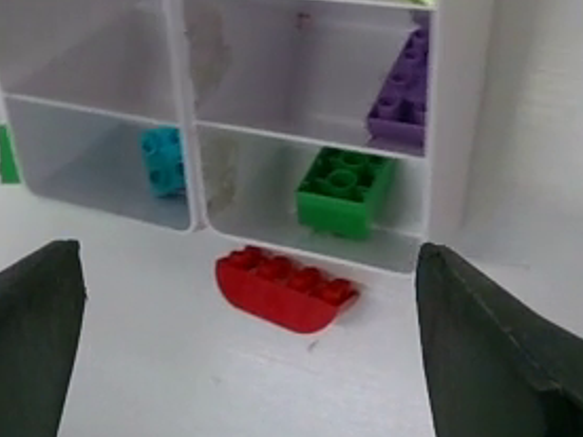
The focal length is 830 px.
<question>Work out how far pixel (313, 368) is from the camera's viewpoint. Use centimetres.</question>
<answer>Roughly 41.3 centimetres.</answer>
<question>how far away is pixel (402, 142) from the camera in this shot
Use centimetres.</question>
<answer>32.4 centimetres from the camera.</answer>
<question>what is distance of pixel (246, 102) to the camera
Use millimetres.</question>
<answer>It's 353 millimetres away.</answer>
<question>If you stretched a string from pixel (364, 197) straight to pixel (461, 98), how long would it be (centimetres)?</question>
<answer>Looks like 6.0 centimetres.</answer>
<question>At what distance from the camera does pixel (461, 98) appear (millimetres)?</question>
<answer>The camera is 315 millimetres from pixel (461, 98).</answer>
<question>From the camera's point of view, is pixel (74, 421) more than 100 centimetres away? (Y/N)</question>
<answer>N.</answer>
